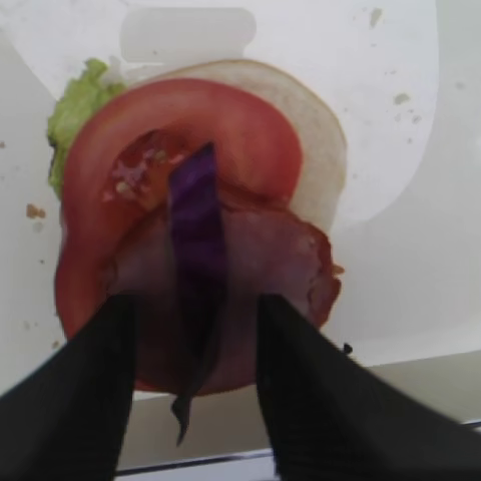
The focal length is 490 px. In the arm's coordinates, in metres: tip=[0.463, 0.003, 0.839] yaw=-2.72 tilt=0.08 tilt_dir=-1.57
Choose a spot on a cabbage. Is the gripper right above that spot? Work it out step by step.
Cabbage: pixel (194, 252)
Where the gripper would land: (196, 319)
Offset right in the image: about 0.000 m
Offset up in the image: about 0.019 m
Image right, in the arm's axes = (cos(yaw), sin(yaw)) = (cos(-2.72), sin(-2.72)) = (-0.912, -0.409)
Image up, in the arm's axes = (-sin(yaw), cos(yaw)) = (0.409, -0.912)
Move = offset right * image right + offset up * image up = 0.000 * (-0.912, -0.409) + 0.019 * (0.409, -0.912) = (0.008, -0.017) m
New position = tip + move = (0.463, 0.003) + (0.008, -0.017) = (0.471, -0.014) m
Length of the move = sqrt(0.008^2 + (-0.017)^2) = 0.019 m
Lined up (within 0.02 m)? 0.019 < 0.02, so yes
